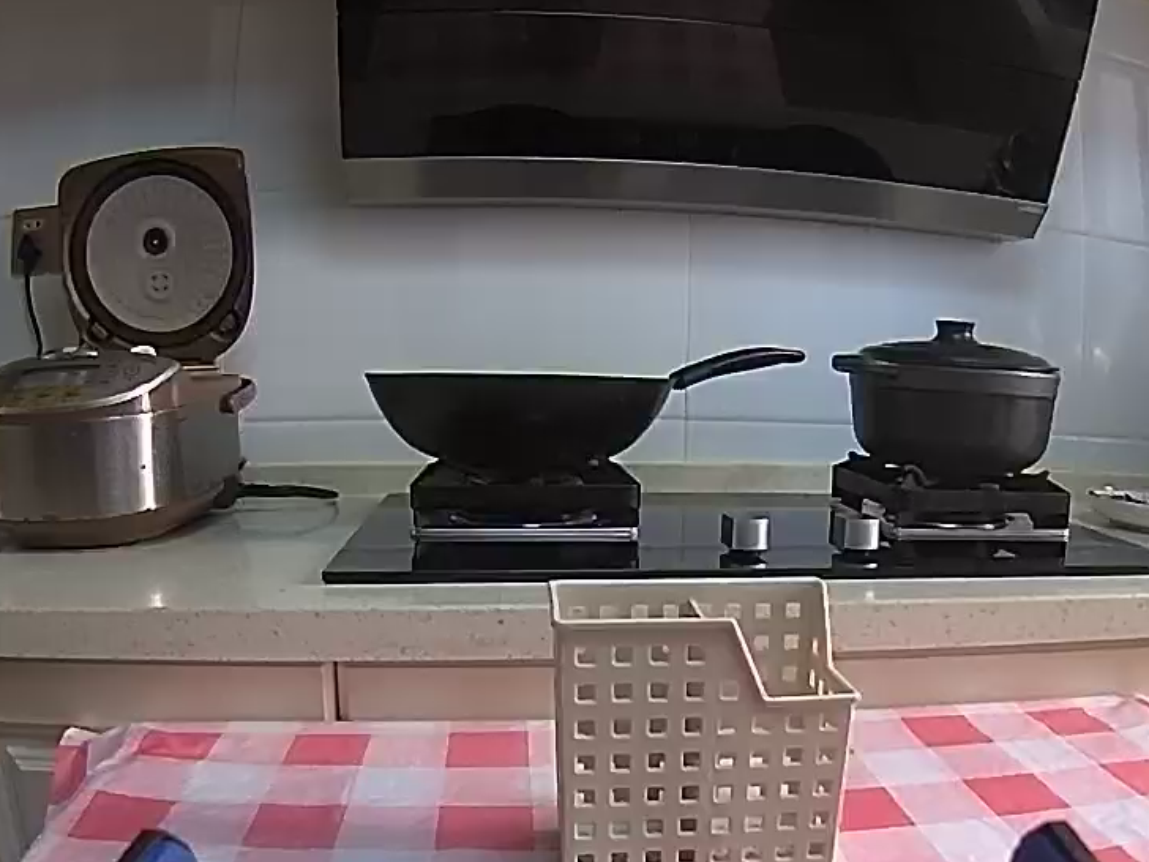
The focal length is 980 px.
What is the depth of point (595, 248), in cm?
122.2
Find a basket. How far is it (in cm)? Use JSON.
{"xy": [703, 698], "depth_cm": 45.5}
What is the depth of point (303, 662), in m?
0.689
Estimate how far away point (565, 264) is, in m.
1.221
